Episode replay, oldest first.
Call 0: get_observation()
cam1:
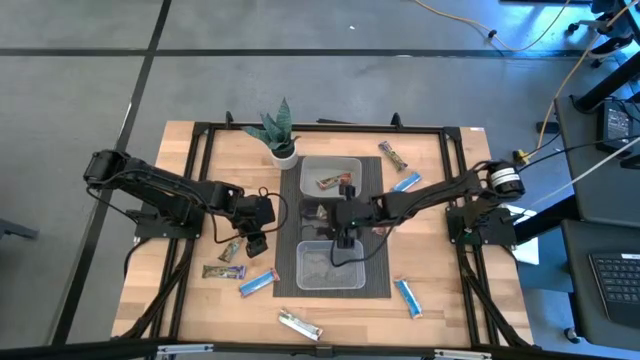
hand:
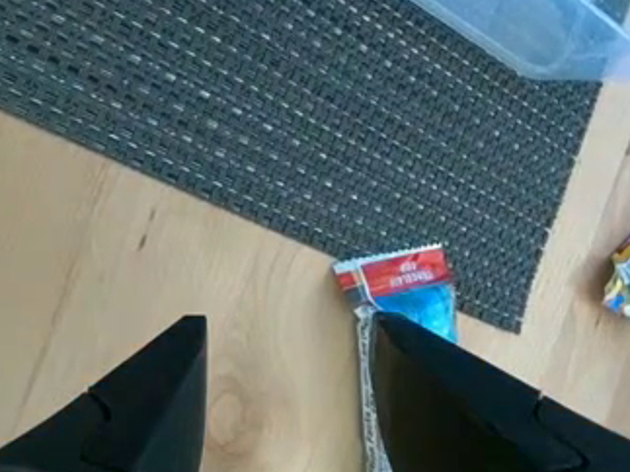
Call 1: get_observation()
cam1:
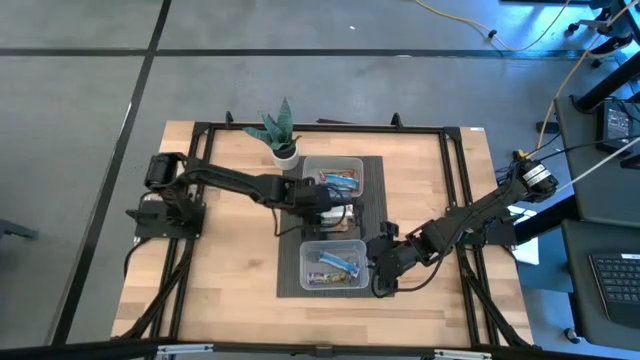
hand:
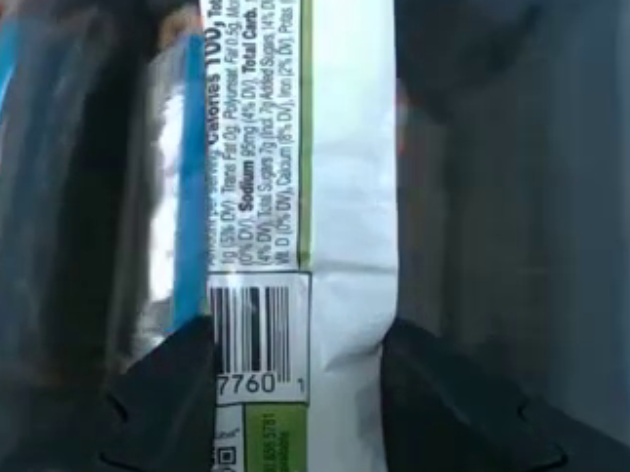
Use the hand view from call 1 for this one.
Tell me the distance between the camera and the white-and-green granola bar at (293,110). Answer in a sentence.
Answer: The white-and-green granola bar at (293,110) sits 10.1 cm from the camera.
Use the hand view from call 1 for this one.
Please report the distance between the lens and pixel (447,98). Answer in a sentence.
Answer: Pixel (447,98) lies at roughly 22.4 cm from the camera.
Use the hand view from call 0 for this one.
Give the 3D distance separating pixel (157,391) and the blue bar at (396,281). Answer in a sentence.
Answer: From pixel (157,391) to the blue bar at (396,281) it is 15.2 cm.
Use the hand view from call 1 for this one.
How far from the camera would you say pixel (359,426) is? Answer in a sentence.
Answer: Along the camera's viewing axis, pixel (359,426) is 10.0 cm out.
